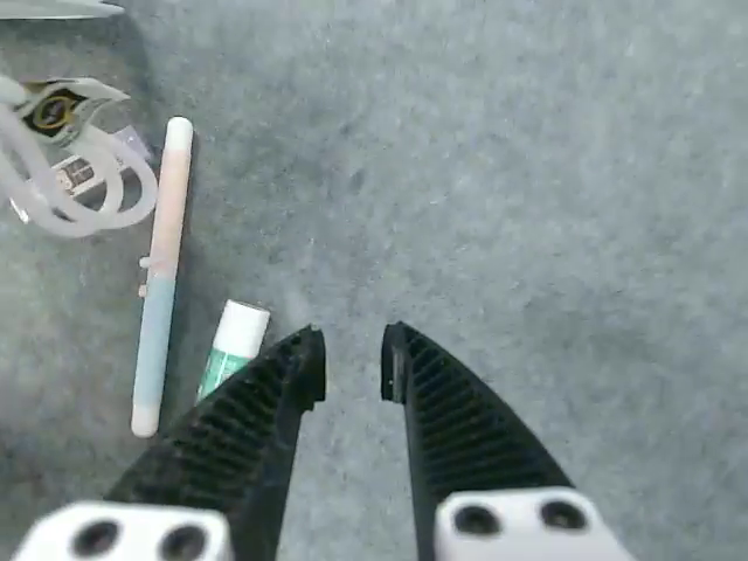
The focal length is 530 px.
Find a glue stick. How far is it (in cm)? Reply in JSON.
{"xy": [233, 344], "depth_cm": 22.7}
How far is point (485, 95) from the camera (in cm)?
25.3
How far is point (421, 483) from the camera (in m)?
0.090
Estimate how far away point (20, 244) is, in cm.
23.7
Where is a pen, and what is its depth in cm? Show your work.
Location: (158, 274)
Edge pixels: (138, 434), (178, 117)
Size in the image = √((178 − 138)² + (434 − 117)²) = 320 px
Physical size ≈ 14.1 cm
Depth = focal length × physical size ÷ size in the image = 530 × 14.1 ÷ 320 = 23.4 cm
